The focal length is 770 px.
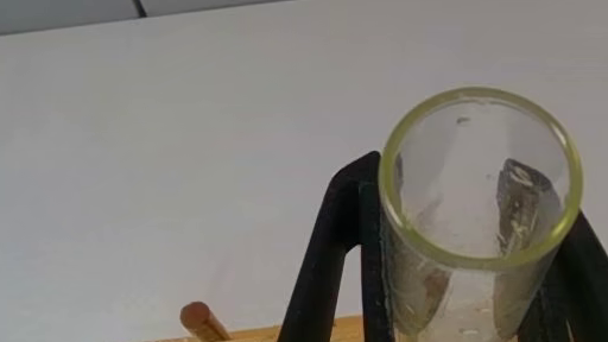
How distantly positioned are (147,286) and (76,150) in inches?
2.86

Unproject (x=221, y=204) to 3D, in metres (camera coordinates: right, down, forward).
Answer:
(-0.031, 0.014, 0.303)

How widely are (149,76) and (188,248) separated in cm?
8.6

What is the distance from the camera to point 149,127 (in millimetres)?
327

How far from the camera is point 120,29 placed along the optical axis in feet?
1.170

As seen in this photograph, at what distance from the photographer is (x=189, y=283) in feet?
0.944

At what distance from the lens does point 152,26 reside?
35.5 centimetres

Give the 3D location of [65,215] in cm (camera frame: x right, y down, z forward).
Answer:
(-9.3, 1.8, 31.1)

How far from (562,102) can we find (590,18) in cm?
4.7

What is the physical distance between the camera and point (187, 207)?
12.01 inches

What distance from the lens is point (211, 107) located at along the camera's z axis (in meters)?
0.328

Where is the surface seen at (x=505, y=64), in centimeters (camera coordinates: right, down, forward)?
(8.5, -4.5, 31.8)

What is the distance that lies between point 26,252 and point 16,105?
0.238ft

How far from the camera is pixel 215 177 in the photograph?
1.018 ft

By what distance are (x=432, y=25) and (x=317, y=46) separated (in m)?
0.051

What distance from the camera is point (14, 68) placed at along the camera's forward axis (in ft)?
1.160

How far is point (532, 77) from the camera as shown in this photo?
313 millimetres
